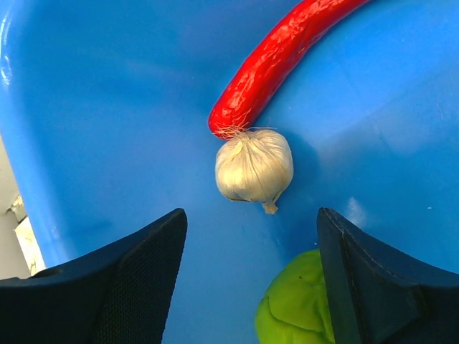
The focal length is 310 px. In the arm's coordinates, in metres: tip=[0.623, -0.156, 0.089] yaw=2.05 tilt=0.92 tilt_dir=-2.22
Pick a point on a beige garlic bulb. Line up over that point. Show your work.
Beige garlic bulb: at (254, 161)
Going straight down, the gripper lands at: (300, 198)
Gap right in the picture: about -0.009 m
Gap up in the picture: about 0.025 m
Picture right, in the arm's axes = (cos(yaw), sin(yaw)) = (cos(2.05), sin(2.05)) = (-0.461, 0.887)
Picture up, in the arm's axes = (-sin(yaw), cos(yaw)) = (-0.887, -0.461)
Move = gap right * picture right + gap up * picture up = -0.009 * (-0.461, 0.887) + 0.025 * (-0.887, -0.461) = (-0.018, -0.020) m
Target = tip + move = (0.623, -0.156) + (-0.018, -0.020) = (0.605, -0.176) m
Distance to move = sqrt((-0.018)^2 + (-0.020)^2) = 0.027 m
Lined up before the move (within 0.02 m)? 0.027 >= 0.02, so no
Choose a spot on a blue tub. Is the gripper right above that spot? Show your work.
Blue tub: at (417, 110)
Going straight down, the gripper lands at: (300, 198)
Gap right in the picture: about 0.067 m
Gap up in the picture: about 0.052 m
Picture right, in the arm's axes = (cos(yaw), sin(yaw)) = (cos(2.05), sin(2.05)) = (-0.461, 0.887)
Picture up, in the arm's axes = (-sin(yaw), cos(yaw)) = (-0.887, -0.461)
Move = gap right * picture right + gap up * picture up = 0.067 * (-0.461, 0.887) + 0.052 * (-0.887, -0.461) = (-0.077, 0.035) m
Target = tip + move = (0.623, -0.156) + (-0.077, 0.035) = (0.546, -0.121) m
Distance to move = sqrt((-0.077)^2 + 0.035^2) = 0.085 m
Lined up (within 0.02 m)? 0.085 >= 0.02, so no
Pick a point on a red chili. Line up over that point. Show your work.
Red chili: at (269, 64)
Going straight down, the gripper lands at: (300, 198)
Gap right in the picture: about -0.009 m
Gap up in the picture: about 0.080 m
Picture right, in the arm's axes = (cos(yaw), sin(yaw)) = (cos(2.05), sin(2.05)) = (-0.461, 0.887)
Picture up, in the arm's axes = (-sin(yaw), cos(yaw)) = (-0.887, -0.461)
Move = gap right * picture right + gap up * picture up = -0.009 * (-0.461, 0.887) + 0.080 * (-0.887, -0.461) = (-0.067, -0.045) m
Target = tip + move = (0.623, -0.156) + (-0.067, -0.045) = (0.556, -0.201) m
Distance to move = sqrt((-0.067)^2 + (-0.045)^2) = 0.081 m
Lined up before the move (within 0.02 m)? 0.081 >= 0.02, so no
